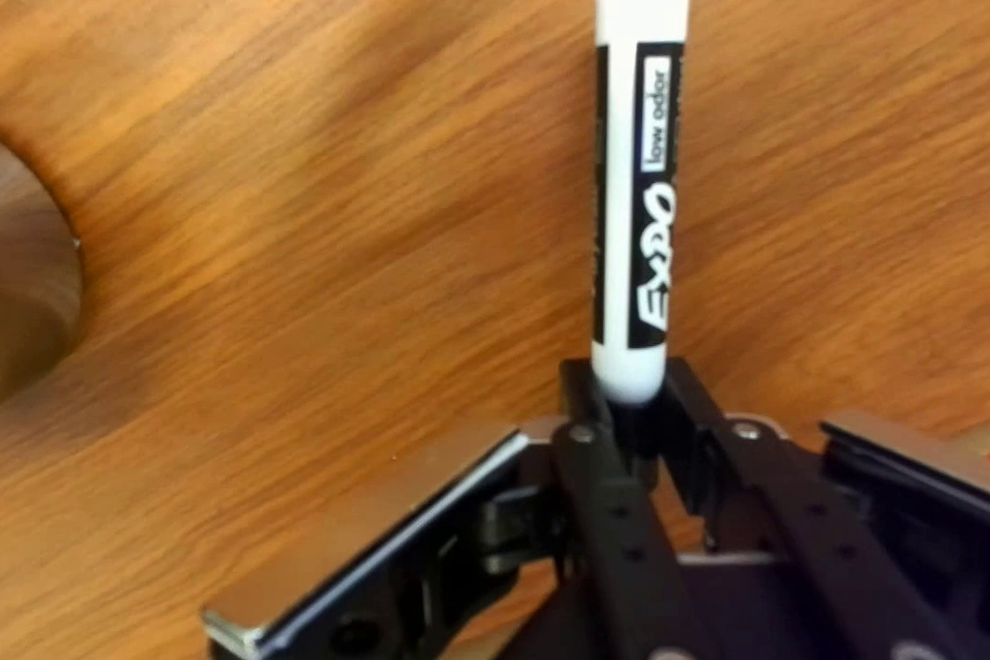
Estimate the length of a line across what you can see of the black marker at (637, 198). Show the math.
Real size ≈ 1.6 cm
Edge pixels: (598, 198), (676, 199)
Apparent size = sqrt((676 - 598)^2 + (199 - 198)^2) = 78 px
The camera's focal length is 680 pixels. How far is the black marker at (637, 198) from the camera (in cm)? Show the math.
Depth = focal length * real size / apparent size = 680 * 1.6 / 78 = 13.9 cm
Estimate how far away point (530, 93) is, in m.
0.180
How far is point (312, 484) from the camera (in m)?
0.223
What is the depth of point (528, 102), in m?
0.181
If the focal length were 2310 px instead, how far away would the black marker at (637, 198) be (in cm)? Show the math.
Depth = focal length * real size / apparent size = 2310 * 1.6 / 78 = 47.4 cm
